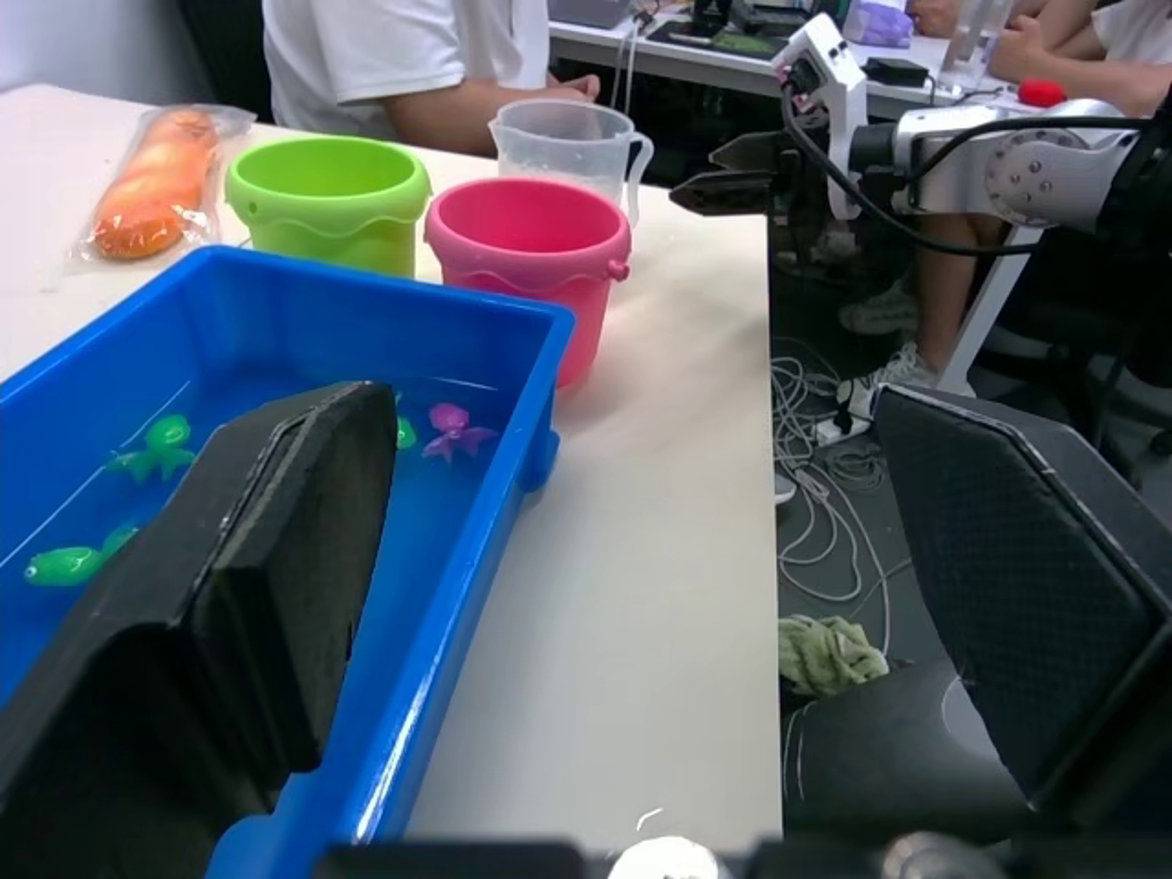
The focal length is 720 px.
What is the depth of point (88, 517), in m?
0.304
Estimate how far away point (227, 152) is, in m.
0.635
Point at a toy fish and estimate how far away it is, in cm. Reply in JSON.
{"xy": [70, 566], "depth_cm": 27.7}
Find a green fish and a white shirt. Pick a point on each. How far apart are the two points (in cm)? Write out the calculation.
Green fish: at (165, 453), depth ≈ 33.3 cm
White shirt: at (339, 55), depth ≈ 87.1 cm
Offset across the image ≈ 48.1 cm
Depth offset = 87.1 − 33.3 = 53.8 cm
Total distance = √(offset across the image² + depth offset²) = √(48.1² + 53.8²) = 72.2 cm
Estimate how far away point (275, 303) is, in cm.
36.6
